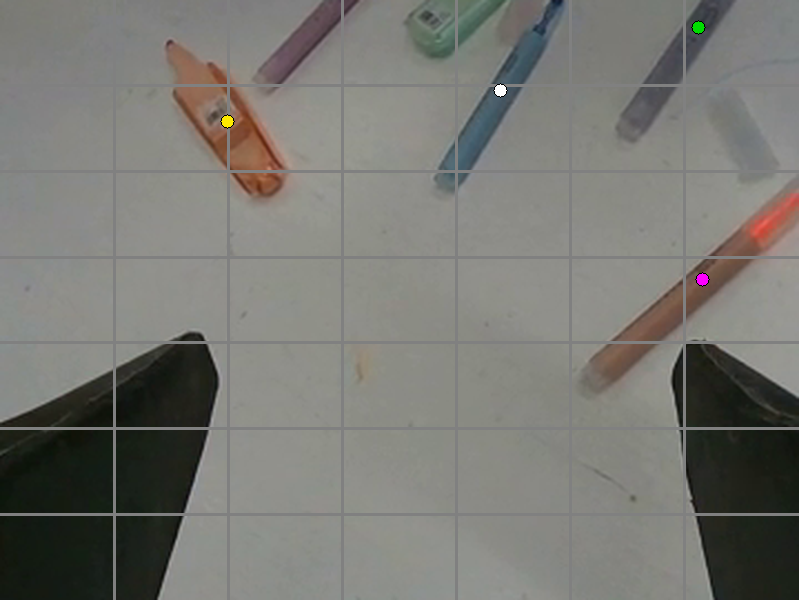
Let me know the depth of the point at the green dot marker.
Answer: About 37.1 centimeters.
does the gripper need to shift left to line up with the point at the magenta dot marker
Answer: No.
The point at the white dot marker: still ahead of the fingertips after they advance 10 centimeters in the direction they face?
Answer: Yes.
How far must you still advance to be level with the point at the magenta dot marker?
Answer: About 11.9 centimeters.
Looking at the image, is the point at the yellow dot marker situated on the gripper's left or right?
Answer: Left.
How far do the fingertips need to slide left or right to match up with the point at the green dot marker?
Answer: Right: 9.8 centimeters.
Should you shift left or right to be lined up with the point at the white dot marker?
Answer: Right.
